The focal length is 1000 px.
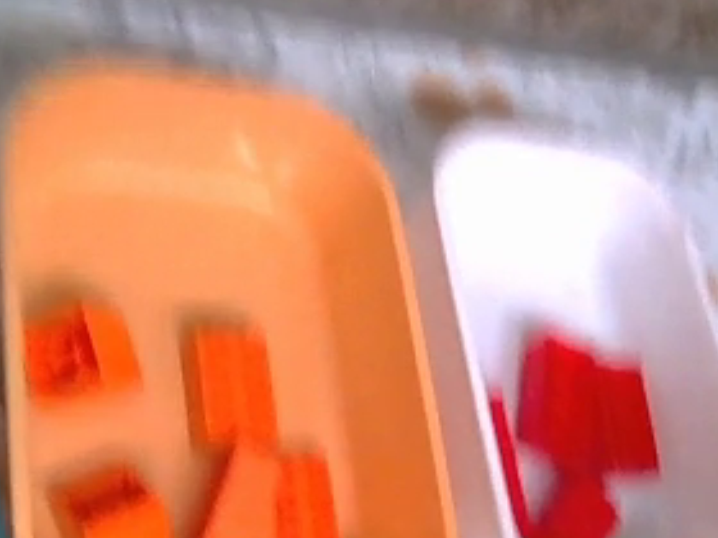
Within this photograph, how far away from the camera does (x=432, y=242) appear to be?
454 mm

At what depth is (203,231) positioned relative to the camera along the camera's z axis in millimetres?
465

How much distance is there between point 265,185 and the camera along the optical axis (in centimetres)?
47.7

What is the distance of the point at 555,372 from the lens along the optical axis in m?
0.495

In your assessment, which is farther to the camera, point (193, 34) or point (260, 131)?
point (193, 34)

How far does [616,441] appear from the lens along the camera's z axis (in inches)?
19.55

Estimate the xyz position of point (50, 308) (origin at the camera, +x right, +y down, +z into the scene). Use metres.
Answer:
(-0.124, 0.017, 0.413)

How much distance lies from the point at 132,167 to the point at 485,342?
7.62 inches

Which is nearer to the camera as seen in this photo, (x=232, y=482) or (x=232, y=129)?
(x=232, y=482)

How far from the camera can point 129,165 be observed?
0.450 meters

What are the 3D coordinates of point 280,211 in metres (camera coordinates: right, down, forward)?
(-0.036, -0.026, 0.482)

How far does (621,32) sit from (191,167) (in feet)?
1.247

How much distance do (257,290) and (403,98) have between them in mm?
167

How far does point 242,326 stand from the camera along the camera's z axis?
17.82 inches

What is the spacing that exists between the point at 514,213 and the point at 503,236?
0.014 metres

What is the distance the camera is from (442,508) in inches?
15.12

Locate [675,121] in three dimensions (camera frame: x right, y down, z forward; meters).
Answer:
(0.218, -0.101, 0.685)

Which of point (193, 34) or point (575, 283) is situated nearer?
point (193, 34)

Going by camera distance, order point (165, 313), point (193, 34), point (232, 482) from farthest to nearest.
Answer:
point (193, 34) > point (165, 313) > point (232, 482)

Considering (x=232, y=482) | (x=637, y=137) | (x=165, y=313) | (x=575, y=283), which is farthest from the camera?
(x=637, y=137)

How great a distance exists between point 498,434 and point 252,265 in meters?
0.142

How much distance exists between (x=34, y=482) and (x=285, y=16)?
302 mm

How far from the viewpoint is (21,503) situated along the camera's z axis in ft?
1.035
